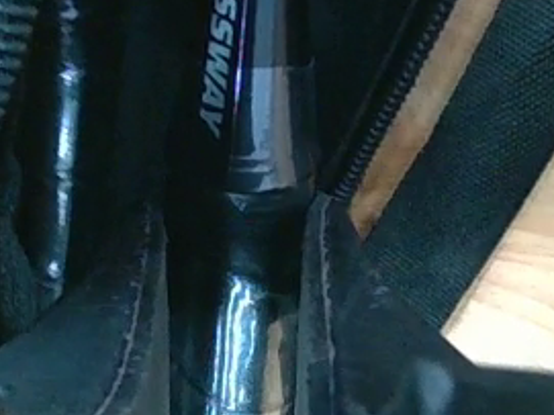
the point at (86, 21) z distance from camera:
9.9 cm
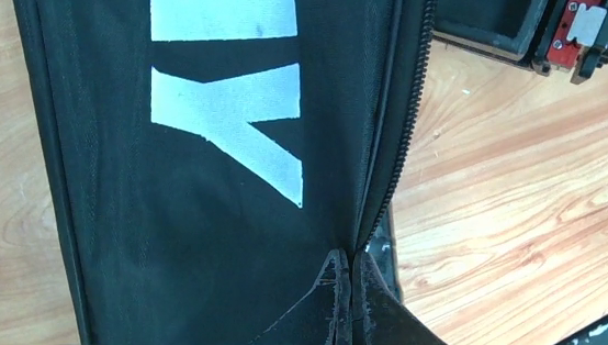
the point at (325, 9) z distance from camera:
16.5 cm
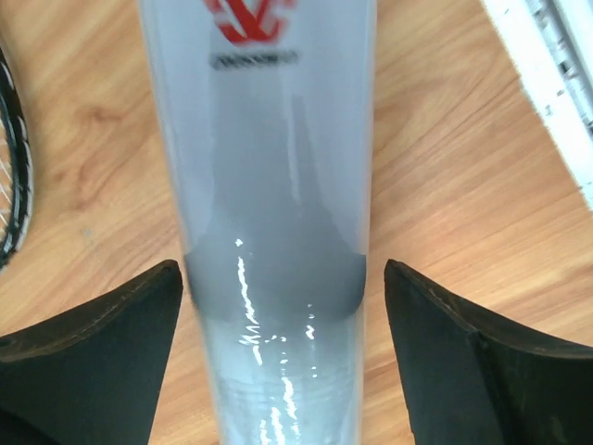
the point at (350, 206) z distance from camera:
12.6 cm
